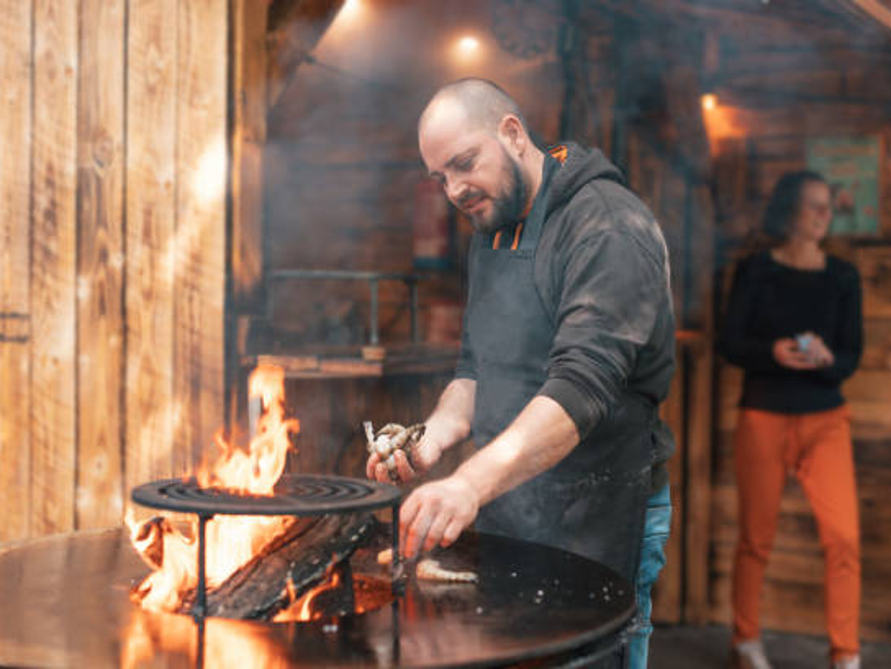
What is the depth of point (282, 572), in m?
2.143
